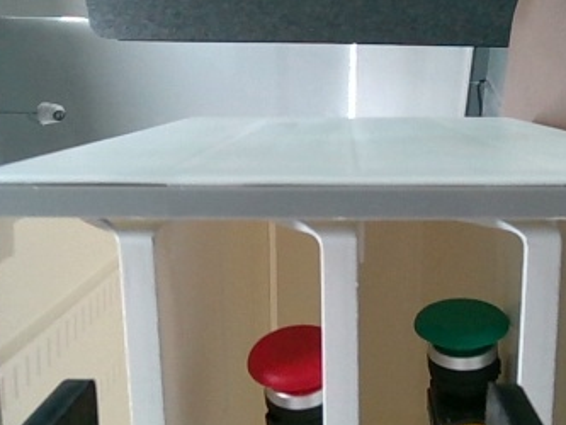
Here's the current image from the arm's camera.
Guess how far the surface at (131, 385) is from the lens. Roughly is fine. 23 cm
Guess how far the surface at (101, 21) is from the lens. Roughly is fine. 273 cm
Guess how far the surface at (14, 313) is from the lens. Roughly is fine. 27 cm
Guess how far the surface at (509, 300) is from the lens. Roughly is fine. 26 cm
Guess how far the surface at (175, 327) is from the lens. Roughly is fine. 25 cm
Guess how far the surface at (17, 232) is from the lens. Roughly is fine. 26 cm
